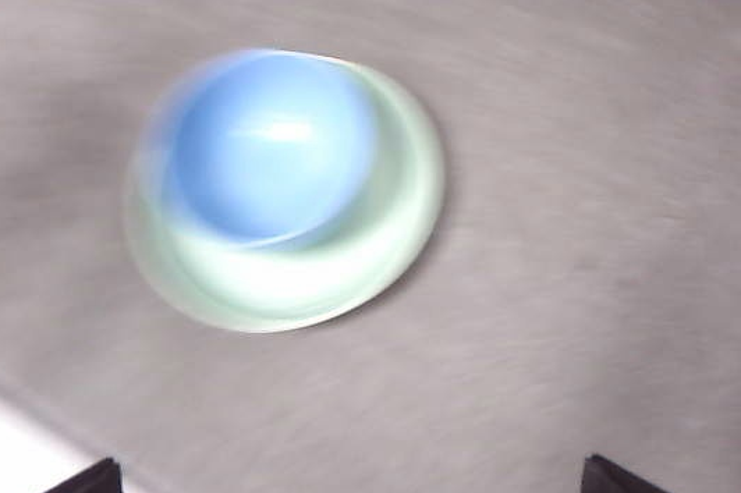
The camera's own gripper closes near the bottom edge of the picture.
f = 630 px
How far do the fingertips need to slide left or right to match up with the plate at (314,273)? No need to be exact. For the plate: 1 inch left.
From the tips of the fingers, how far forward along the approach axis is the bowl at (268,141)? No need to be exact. 13 inches more.
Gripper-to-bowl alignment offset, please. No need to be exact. Needs 2 inches left and 1 inch up to point at the bowl.
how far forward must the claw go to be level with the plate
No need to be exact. 11 inches.
